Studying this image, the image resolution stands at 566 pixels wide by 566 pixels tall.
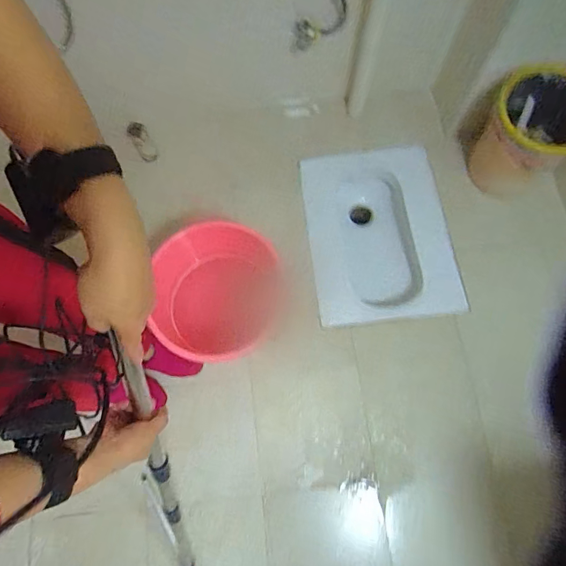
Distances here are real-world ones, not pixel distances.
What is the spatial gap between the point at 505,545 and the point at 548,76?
1.165 m

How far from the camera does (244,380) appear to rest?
3.628ft

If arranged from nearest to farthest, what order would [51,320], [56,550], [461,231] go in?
1. [51,320]
2. [56,550]
3. [461,231]

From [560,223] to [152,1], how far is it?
1.307 meters

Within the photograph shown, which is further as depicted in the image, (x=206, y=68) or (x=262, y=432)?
(x=206, y=68)

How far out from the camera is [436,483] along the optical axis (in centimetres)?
103.4

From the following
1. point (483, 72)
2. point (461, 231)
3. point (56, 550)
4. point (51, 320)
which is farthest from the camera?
point (461, 231)

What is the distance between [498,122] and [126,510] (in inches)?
57.74

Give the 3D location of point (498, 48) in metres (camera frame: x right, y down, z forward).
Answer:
(0.574, -0.626, 1.118)

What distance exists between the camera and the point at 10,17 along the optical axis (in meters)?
0.272

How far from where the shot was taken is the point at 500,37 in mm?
1094

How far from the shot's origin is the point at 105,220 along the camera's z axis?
31.2 cm

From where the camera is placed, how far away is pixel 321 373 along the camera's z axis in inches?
44.80

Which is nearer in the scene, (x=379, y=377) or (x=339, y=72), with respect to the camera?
(x=379, y=377)

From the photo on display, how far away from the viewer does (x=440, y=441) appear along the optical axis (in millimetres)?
1064

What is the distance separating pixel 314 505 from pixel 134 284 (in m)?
0.898

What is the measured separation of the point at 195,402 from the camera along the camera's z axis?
1.050 meters

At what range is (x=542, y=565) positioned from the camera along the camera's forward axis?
0.936 m

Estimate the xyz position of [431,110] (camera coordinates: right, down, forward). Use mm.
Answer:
(475, -555, 1339)

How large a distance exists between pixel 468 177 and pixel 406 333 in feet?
1.867

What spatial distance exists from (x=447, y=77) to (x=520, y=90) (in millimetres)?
213

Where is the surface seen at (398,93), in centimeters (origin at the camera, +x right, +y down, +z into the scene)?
(38.2, -62.9, 137.4)

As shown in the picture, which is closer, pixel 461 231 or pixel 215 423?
pixel 215 423
